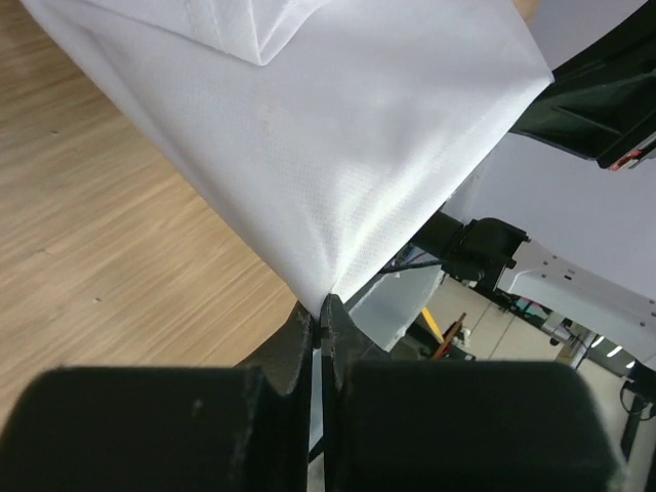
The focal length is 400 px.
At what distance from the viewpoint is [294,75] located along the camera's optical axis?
158 mm

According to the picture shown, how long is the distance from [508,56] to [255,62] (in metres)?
0.154

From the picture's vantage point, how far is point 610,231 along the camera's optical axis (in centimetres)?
71.4

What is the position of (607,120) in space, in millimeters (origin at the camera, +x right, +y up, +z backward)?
(169, 77, -241)

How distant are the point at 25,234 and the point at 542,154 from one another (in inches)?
31.12

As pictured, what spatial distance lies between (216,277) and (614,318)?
448mm

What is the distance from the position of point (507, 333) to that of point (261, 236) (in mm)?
4140

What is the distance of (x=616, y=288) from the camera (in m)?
0.477

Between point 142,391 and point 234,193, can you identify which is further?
point 234,193

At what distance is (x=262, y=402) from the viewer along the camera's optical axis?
41 mm

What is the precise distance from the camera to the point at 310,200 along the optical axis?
0.146 metres

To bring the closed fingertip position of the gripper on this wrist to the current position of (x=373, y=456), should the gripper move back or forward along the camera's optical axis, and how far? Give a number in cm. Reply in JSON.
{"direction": "back", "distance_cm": 11.4}

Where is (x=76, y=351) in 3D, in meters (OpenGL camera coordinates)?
(-0.137, -0.056, -0.216)

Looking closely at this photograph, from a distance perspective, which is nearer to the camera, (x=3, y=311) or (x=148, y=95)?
(x=148, y=95)

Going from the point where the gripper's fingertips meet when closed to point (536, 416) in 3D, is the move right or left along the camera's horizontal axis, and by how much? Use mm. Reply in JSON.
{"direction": "right", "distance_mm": 20}

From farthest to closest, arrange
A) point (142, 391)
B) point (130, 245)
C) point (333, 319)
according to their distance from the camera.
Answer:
point (130, 245)
point (333, 319)
point (142, 391)

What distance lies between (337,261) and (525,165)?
2.449 feet

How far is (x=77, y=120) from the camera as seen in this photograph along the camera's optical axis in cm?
15.8

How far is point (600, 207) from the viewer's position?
2.328 ft

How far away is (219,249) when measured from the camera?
27.3 cm

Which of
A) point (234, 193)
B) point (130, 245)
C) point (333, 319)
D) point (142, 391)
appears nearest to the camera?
point (142, 391)

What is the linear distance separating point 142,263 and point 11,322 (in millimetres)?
64

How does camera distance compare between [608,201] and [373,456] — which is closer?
[373,456]

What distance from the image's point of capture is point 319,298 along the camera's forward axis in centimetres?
13.8

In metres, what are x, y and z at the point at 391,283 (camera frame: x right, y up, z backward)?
(0.106, -0.060, -0.688)

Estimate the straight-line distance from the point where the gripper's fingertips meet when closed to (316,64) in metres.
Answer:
0.095

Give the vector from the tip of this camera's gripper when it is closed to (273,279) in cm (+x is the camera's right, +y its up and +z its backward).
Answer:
(-4.6, -0.9, -20.6)
